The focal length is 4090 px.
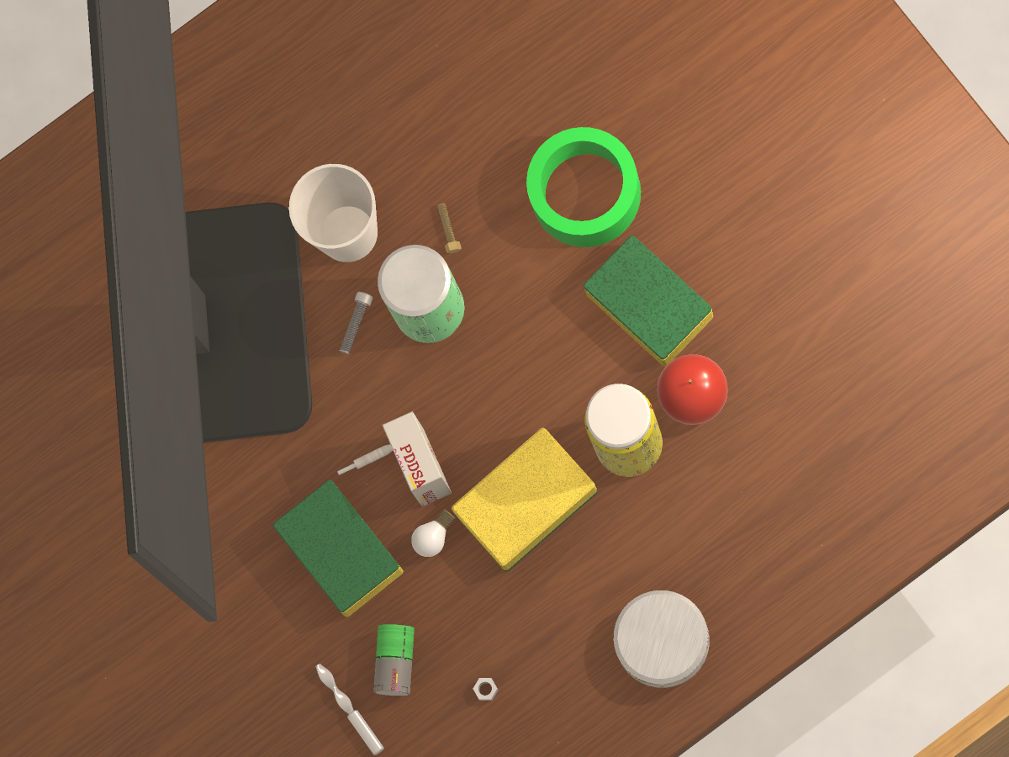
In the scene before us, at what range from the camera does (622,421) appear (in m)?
3.607

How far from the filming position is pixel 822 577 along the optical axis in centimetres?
370.4

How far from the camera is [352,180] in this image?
12.277ft

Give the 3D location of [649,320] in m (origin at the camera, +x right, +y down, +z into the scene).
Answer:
(0.132, -0.053, 3.730)

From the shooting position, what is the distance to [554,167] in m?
3.802

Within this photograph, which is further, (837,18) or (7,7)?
(7,7)

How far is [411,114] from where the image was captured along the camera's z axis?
3.831 metres

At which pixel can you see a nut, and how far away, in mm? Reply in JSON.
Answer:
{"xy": [483, 681], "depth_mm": 3705}

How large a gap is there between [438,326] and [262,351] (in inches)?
6.93

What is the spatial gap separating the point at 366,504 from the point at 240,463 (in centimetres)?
12.4

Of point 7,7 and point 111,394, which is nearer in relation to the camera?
point 111,394

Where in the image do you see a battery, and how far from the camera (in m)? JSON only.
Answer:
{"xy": [393, 659], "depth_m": 3.695}

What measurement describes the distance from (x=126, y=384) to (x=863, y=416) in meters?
0.779

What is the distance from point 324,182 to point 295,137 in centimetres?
10.4

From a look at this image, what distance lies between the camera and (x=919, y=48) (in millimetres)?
3795

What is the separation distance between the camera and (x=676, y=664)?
3.666 m

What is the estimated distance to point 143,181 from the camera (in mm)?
3463

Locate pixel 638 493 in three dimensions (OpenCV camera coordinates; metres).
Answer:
(0.123, 0.105, 3.737)
